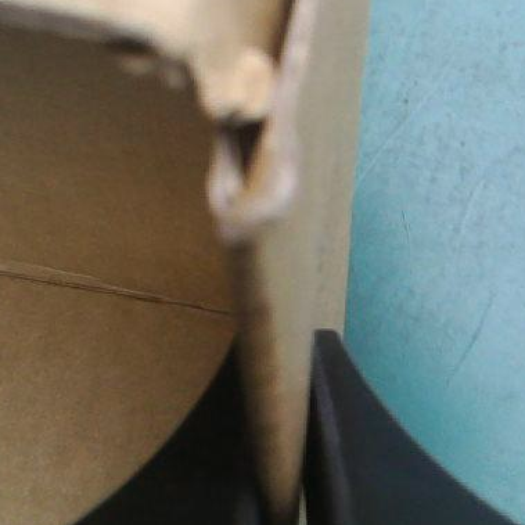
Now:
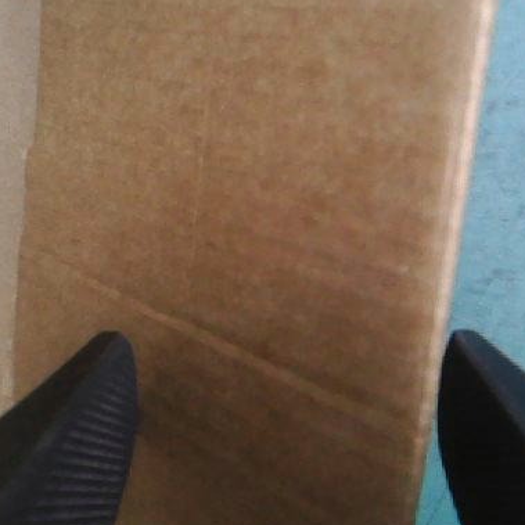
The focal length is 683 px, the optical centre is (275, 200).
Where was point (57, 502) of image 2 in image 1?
on the gripper
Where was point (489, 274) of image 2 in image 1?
[510, 148]
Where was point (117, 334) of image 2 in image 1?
on the gripper
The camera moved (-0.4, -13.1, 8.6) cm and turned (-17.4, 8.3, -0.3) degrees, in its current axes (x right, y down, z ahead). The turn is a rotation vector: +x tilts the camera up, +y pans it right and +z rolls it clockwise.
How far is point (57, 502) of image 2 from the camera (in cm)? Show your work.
Match in image 1: it moves with the camera, so can't triangulate
Depth ≈ 8.5 cm
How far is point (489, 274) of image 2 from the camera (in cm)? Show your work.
Match in image 1: (510, 148)
Lens distortion: small
With the camera's turn undone = (510, 148) rotated by (17.4, -8.3, 0.3) degrees = (417, -65)
Parallax in y = -65 − 274 = -339 px
Pixels from centre = -65 − 200 = -265 px
Depth = (focal length × move down − pixels from centre × move ahead) ÷ parallax = (683 × (-13.1) − (-265) × 8.6) ÷ (-339) = (-8947.3 − (-2279)) ÷ (-339) = -6668.3 ÷ (-339) = 19.7 cm
